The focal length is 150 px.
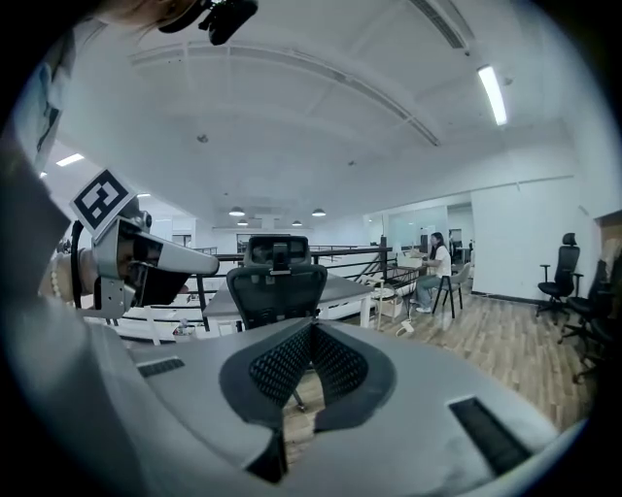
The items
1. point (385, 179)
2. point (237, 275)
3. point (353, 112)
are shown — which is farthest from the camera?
point (385, 179)

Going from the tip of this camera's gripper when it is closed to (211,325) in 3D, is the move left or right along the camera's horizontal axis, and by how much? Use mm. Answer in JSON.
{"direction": "left", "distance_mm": 562}

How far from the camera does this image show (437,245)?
2.046 meters

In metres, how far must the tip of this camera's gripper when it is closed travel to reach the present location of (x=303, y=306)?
0.753

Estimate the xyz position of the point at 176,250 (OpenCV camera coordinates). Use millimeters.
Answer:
(-140, 6, 118)

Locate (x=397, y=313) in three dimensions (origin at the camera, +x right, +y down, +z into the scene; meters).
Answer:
(1.254, 0.996, 1.866)

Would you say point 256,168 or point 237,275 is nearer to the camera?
point 237,275

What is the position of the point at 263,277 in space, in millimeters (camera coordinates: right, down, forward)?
(-234, 152, 674)

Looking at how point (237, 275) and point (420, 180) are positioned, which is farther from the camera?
point (420, 180)

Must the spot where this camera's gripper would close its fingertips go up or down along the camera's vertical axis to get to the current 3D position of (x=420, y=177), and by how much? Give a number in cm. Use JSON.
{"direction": "up", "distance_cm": 163.8}

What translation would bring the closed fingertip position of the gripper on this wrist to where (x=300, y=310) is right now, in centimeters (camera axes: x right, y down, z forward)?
(-6.2, 32.1, 69.6)

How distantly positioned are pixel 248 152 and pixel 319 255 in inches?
119.53

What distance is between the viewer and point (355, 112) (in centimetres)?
201.6

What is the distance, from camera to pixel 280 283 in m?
0.711

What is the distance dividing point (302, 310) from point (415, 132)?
140.79 inches

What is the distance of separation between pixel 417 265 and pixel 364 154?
9.831 ft

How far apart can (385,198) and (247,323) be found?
13.605 ft

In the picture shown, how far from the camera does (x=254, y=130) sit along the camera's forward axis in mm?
2348

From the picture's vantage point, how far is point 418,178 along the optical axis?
2.807m

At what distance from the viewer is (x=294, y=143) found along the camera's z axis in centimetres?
287.7

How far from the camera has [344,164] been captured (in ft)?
12.341

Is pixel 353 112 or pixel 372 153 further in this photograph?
pixel 372 153

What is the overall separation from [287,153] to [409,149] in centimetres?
302.0

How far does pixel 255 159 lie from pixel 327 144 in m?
1.817

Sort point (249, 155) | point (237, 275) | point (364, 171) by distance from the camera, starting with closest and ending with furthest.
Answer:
1. point (237, 275)
2. point (249, 155)
3. point (364, 171)

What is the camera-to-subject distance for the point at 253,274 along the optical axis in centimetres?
64.5

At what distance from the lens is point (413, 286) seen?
2680 mm
